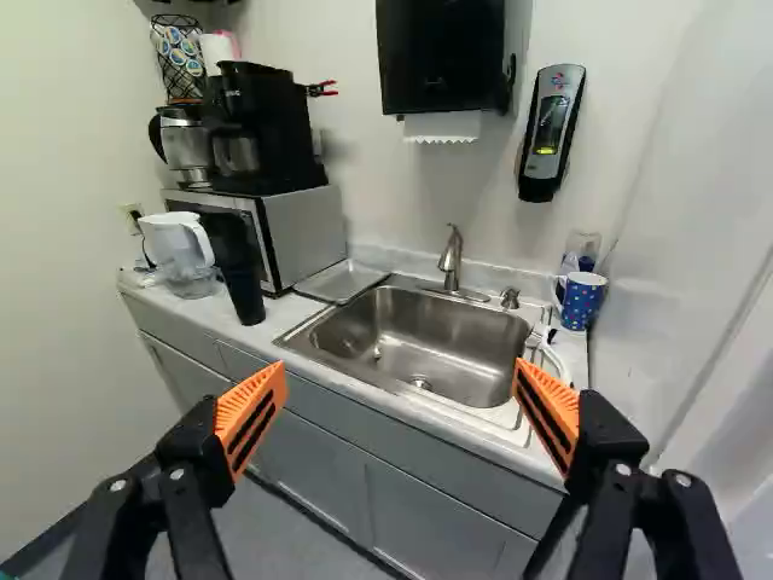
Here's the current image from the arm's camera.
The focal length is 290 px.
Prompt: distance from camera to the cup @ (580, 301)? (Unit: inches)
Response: Roughly 28.5 inches from the viewpoint.

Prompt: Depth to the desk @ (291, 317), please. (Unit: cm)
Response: I'd say 83.9 centimeters.

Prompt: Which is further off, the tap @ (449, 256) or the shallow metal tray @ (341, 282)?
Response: My answer is the shallow metal tray.

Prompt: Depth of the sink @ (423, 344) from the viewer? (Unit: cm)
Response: I'd say 99.5 centimeters.

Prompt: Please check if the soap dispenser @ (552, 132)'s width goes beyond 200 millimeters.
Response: No.

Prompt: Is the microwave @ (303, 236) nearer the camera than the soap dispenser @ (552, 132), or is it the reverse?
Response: It's the soap dispenser.

